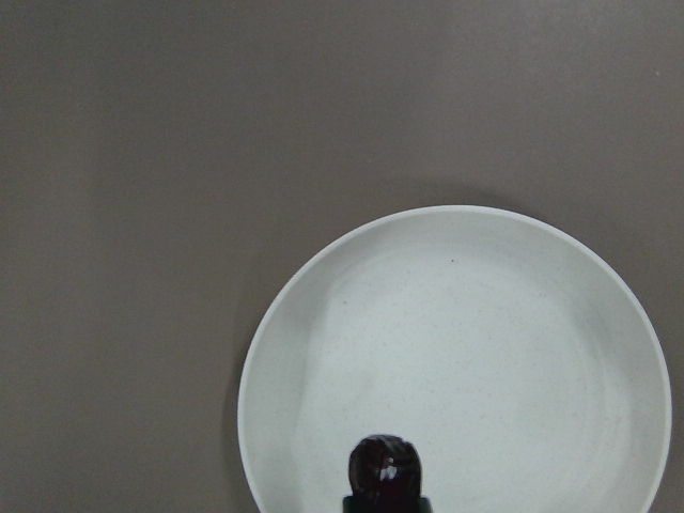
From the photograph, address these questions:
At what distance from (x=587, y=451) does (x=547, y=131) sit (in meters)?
0.162

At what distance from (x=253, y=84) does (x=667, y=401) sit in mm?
251

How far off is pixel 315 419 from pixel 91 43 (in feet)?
0.750

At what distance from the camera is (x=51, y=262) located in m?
0.263

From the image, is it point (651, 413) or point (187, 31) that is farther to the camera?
point (187, 31)

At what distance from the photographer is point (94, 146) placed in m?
0.260

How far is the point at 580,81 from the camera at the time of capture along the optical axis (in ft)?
0.819

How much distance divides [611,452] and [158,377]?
0.767 feet

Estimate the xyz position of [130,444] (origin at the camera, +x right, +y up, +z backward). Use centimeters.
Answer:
(-11.4, -10.1, -26.4)

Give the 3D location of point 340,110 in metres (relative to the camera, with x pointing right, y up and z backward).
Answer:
(-0.002, 0.074, -0.255)

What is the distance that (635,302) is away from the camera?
0.222 m

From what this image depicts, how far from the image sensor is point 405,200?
25.5 cm

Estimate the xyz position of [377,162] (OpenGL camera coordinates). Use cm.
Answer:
(1.8, 4.7, -25.5)

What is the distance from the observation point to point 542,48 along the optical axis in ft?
0.819

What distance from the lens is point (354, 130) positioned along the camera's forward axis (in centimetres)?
25.5

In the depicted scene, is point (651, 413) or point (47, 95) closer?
point (651, 413)

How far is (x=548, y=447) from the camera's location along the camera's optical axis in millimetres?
250

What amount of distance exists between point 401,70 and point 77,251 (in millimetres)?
195

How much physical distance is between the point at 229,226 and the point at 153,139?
0.198 ft

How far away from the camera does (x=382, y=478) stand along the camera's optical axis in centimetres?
12.3
